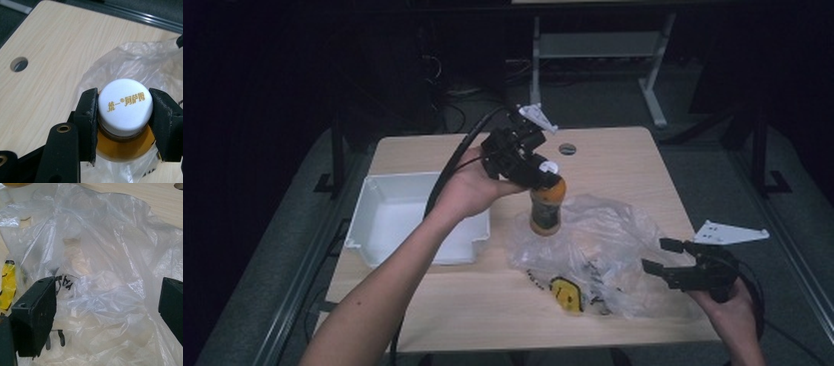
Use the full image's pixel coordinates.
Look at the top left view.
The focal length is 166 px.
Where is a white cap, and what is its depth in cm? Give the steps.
Position in the image: (125, 107)
Edges: (125, 78), (125, 138)
Size in the image = 138 - 78 = 60 px
Actual size ≈ 3.4 cm
Distance from the camera = focal length * actual size / size in the image = 166 * 3.4 / 60 = 9.4 cm
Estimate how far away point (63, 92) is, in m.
0.401
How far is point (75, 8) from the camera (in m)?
0.522
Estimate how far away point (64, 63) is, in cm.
43.6
